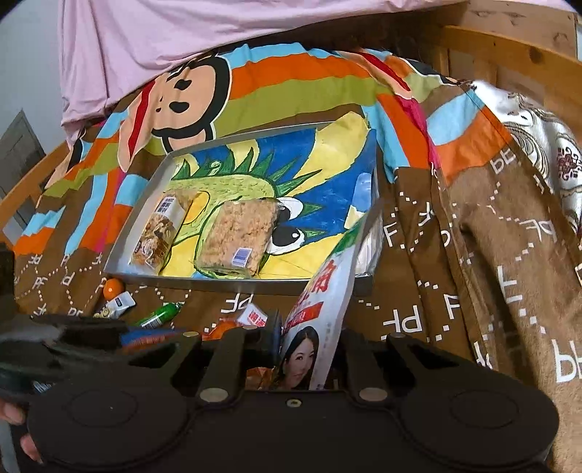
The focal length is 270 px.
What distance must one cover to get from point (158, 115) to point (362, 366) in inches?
24.14

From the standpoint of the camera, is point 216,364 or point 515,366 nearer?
point 216,364

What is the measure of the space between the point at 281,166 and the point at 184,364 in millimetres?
346

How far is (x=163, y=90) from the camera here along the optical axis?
1.649 feet

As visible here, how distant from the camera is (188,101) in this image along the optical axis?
0.478 metres

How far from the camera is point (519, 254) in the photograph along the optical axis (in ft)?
0.444

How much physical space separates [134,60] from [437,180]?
2.793 feet

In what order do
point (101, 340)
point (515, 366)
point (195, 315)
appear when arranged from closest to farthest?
point (515, 366) < point (101, 340) < point (195, 315)

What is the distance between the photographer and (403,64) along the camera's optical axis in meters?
0.395

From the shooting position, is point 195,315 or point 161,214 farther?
point 161,214

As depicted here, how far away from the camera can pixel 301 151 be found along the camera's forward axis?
38.4 centimetres

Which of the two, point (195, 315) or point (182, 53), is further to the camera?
point (182, 53)

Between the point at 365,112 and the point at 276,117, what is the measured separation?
0.150 metres

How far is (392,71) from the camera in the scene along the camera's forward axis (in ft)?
1.308

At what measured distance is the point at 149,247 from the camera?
0.316 meters

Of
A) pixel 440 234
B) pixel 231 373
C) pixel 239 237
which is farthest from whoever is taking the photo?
pixel 239 237

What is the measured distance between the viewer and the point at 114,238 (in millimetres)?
357

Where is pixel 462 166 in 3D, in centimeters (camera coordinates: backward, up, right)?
(-25.4, 9.5, 18.9)

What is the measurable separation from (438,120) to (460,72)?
10.66 inches

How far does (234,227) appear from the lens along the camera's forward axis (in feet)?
1.019

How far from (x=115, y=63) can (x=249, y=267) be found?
86.3 cm

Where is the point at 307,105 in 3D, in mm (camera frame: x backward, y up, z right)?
(-417, 248, 22)

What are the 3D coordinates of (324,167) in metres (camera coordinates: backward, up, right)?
(-0.353, 0.112, 0.041)
